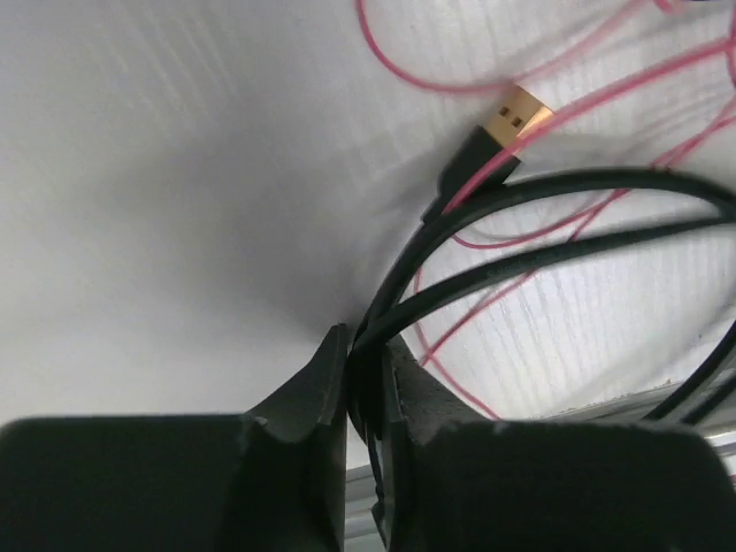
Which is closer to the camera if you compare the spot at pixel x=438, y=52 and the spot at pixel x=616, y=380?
spot at pixel x=438, y=52
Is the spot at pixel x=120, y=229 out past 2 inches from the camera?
Yep
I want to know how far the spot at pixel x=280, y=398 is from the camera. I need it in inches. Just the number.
3.4
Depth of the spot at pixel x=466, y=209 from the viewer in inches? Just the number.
4.5
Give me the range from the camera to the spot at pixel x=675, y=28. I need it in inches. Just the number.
3.9
